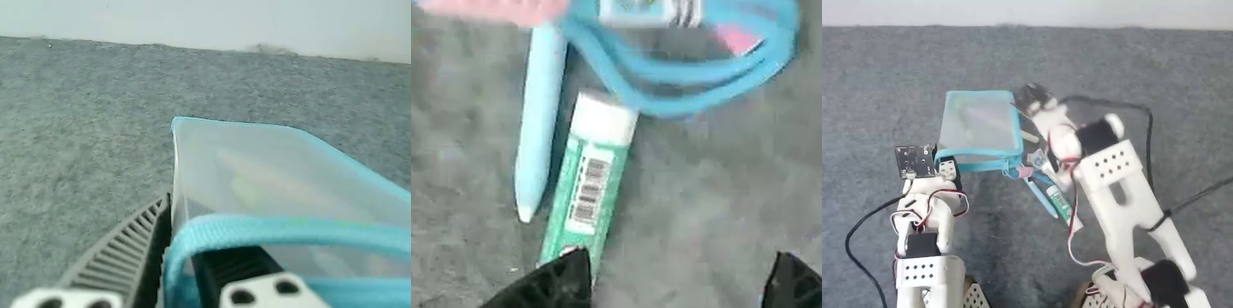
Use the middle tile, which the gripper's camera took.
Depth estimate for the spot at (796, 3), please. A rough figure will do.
22 cm.
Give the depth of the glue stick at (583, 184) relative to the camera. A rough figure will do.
23 cm.
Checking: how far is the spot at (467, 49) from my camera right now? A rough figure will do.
22 cm.
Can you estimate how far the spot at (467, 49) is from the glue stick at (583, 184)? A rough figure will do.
6 cm.
